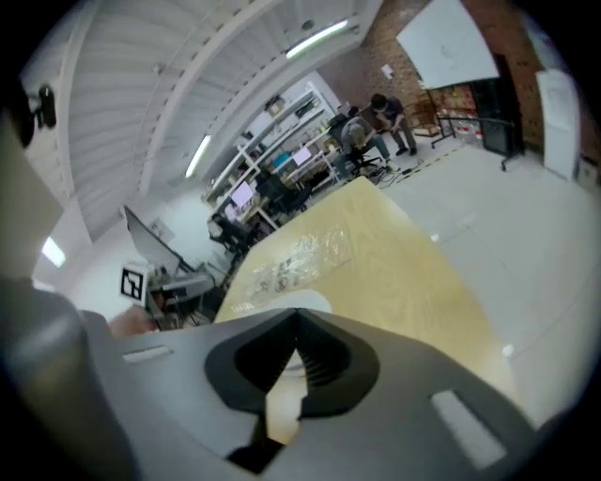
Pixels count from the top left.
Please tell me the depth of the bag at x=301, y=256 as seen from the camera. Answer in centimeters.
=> 35 cm or so.
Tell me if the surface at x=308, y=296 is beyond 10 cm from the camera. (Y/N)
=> Y
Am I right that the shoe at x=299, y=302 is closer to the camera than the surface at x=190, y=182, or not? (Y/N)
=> Y
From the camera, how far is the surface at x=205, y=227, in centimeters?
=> About 330 cm from the camera.
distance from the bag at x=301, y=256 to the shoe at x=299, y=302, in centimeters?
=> About 15 cm.
